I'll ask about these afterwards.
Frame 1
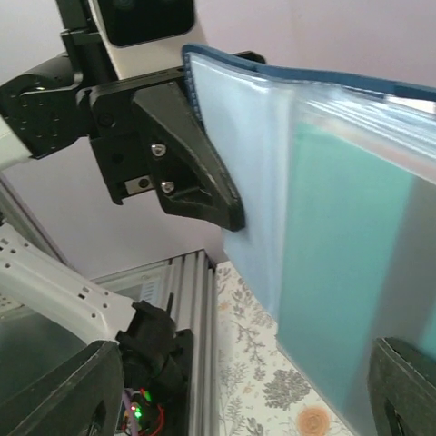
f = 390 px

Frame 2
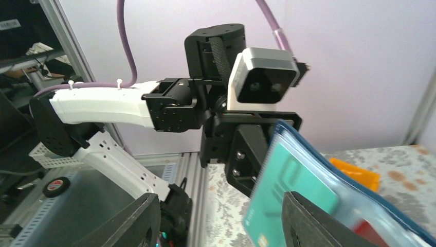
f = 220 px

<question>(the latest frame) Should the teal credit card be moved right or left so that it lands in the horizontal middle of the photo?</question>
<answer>left</answer>
